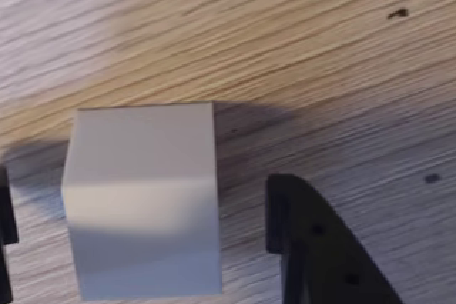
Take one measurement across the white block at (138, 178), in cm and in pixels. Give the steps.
Physical size ≈ 3.7 cm
Edge pixels: (135, 107), (145, 298)
Apparent size = √((145 − 135)² + (298 − 107)²) = 191 px
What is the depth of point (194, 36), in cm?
12.4
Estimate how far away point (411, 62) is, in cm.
12.7
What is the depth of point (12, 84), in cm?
12.6
